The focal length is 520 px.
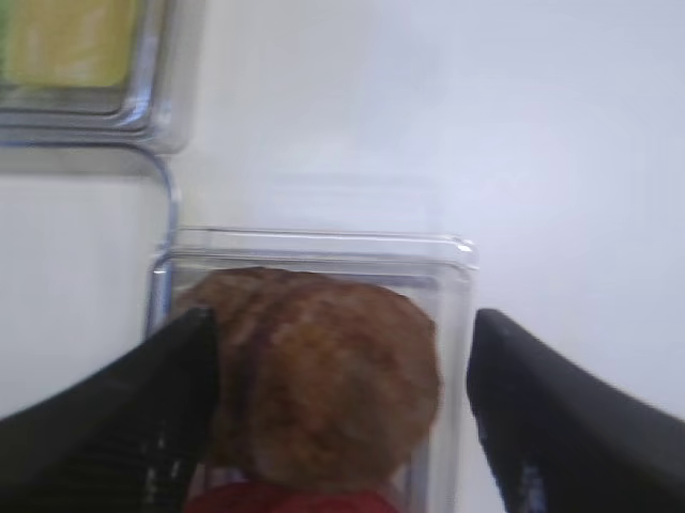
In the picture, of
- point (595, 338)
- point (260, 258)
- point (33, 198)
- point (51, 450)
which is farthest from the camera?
point (33, 198)

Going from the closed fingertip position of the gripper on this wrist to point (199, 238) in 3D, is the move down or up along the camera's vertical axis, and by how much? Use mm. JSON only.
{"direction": "up", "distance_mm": 26}

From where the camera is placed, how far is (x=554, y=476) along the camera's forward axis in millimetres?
78

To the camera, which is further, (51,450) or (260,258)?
(260,258)

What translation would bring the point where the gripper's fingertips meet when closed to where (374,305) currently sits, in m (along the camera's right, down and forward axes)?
(0.012, 0.002, 0.098)

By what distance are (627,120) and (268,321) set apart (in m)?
0.200

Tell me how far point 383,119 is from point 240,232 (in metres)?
0.098

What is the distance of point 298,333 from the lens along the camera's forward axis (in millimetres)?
206

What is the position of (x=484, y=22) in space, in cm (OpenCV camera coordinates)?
(7.0, -11.0, 26.7)

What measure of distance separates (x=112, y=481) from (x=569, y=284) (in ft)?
0.768

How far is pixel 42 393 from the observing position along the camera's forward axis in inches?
10.60

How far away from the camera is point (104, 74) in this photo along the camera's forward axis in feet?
0.728

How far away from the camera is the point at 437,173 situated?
264mm

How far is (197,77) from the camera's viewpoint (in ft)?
0.890

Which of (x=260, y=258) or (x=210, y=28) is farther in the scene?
(x=210, y=28)

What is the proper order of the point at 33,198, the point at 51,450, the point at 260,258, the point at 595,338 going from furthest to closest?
1. the point at 33,198
2. the point at 595,338
3. the point at 260,258
4. the point at 51,450

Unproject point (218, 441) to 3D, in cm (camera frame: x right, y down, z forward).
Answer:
(-5.1, 8.1, 21.0)

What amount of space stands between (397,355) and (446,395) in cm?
4.8

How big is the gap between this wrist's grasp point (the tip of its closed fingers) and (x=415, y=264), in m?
0.097

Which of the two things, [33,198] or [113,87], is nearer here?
[113,87]

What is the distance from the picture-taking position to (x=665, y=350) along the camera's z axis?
9.93 inches

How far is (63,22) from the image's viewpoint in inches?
9.00

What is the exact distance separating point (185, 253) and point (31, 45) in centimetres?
11.6

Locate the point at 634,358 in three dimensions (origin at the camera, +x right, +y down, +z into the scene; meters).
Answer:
(0.138, 0.057, 0.253)

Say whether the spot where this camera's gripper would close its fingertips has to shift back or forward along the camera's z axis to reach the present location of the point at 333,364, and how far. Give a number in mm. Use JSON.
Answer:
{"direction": "forward", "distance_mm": 92}

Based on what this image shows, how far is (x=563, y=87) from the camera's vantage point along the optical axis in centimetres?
26.3
